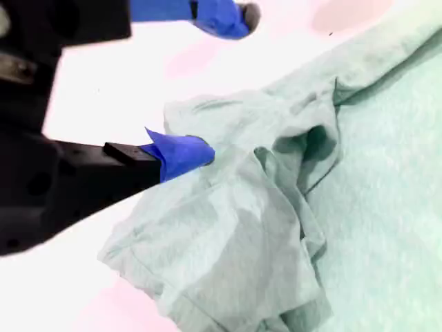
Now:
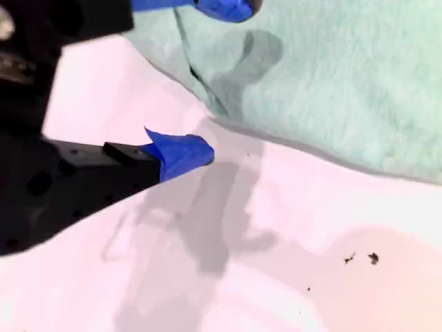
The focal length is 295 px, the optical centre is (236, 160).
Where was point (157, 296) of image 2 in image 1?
out of view
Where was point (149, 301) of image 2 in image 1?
out of view
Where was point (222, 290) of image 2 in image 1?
out of view
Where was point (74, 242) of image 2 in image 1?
out of view
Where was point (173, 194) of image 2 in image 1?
out of view
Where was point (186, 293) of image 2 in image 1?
out of view
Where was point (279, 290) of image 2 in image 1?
out of view
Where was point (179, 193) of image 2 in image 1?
out of view
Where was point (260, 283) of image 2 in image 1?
out of view
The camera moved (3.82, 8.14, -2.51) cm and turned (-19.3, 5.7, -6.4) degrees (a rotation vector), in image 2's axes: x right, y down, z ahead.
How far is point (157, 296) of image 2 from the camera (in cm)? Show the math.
In image 1: out of view, so can't triangulate
Depth ≈ 15.0 cm
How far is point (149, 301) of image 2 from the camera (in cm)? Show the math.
In image 1: out of view, so can't triangulate
Depth ≈ 15.2 cm
